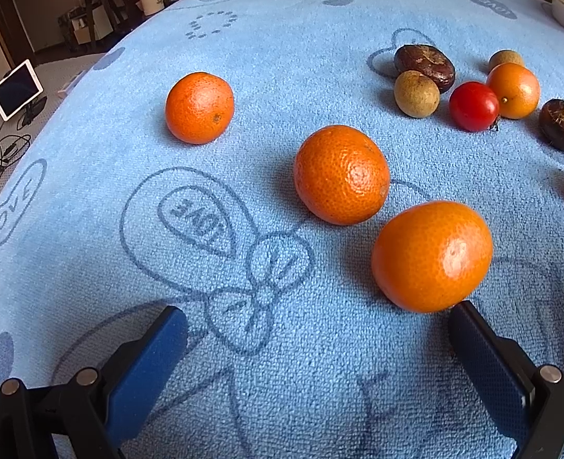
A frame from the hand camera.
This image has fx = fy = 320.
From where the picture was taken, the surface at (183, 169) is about 16 cm away.
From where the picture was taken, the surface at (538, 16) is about 25 cm away.
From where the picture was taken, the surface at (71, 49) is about 264 cm away.
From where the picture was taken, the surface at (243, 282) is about 12 cm away.
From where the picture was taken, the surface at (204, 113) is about 15 cm away.
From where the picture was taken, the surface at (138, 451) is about 9 cm away.
